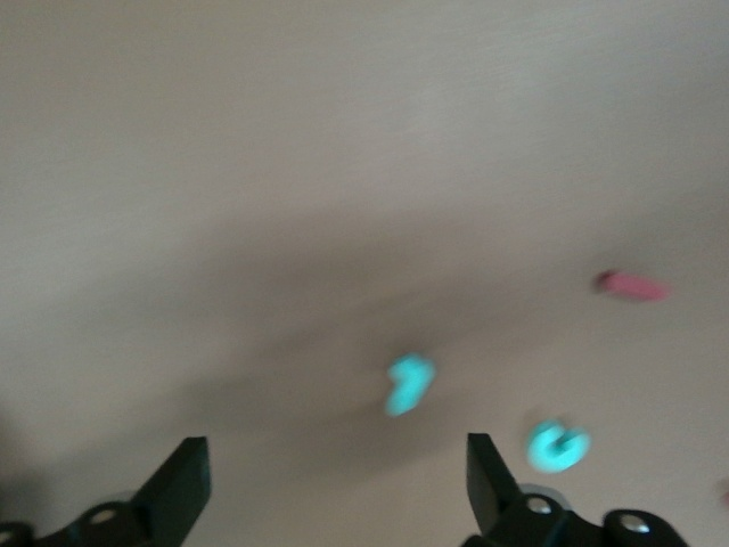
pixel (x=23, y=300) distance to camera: 21.0cm
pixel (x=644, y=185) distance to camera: 19.6cm
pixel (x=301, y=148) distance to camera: 19.3cm
